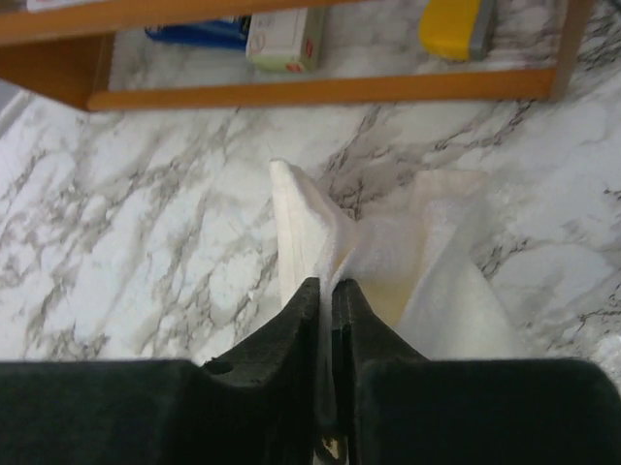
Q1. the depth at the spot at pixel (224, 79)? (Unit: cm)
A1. 43.4

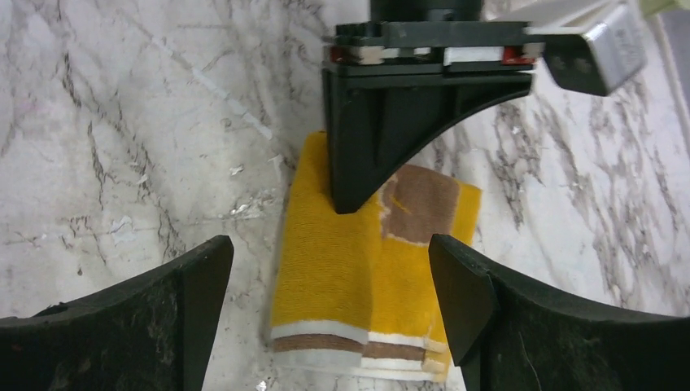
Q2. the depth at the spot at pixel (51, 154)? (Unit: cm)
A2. 17.9

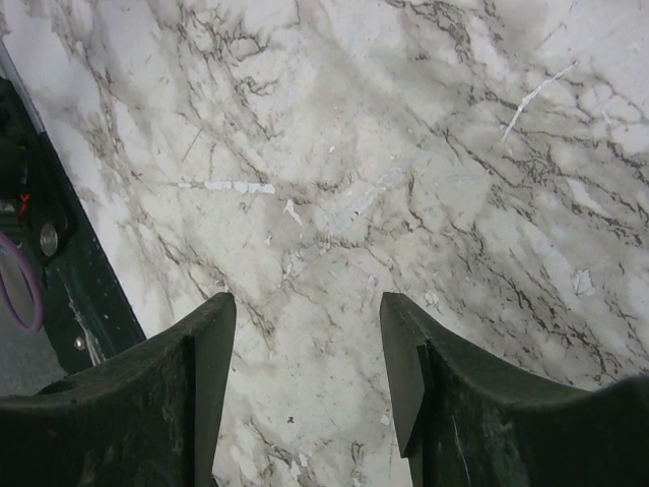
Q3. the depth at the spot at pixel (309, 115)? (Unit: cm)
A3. 25.8

